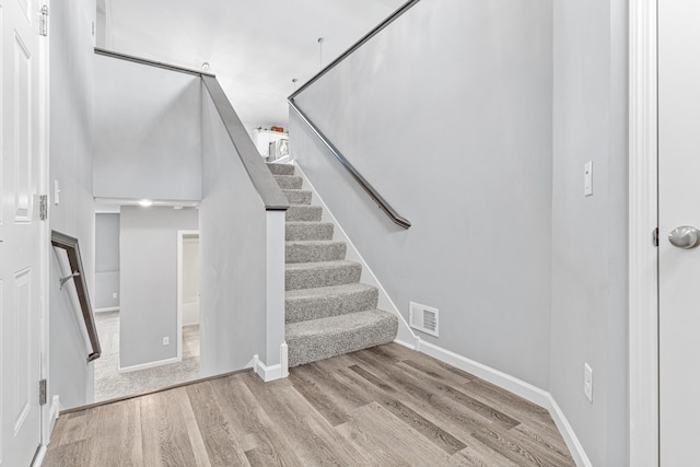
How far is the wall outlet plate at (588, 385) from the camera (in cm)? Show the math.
Edges: (588, 364), (588, 400)
Actual span: about 13.5 cm
Span in the image = 400 - 364 = 36 px
Focal length: about 350 px
Depth = focal length * actual span / span in the image = 350 * 13.5 / 36 = 131.2 cm
